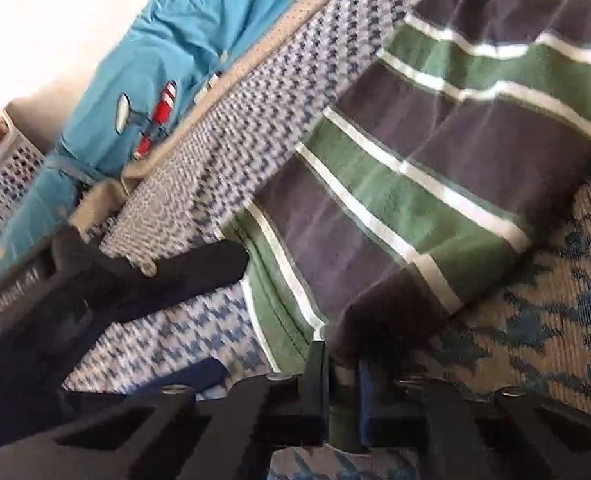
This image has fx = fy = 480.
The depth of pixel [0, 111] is 34.6 in.
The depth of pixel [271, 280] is 10.0 in.
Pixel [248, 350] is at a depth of 9.9 in.
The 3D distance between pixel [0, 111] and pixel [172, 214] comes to 26.3 in.
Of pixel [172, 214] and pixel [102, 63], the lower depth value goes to pixel [172, 214].
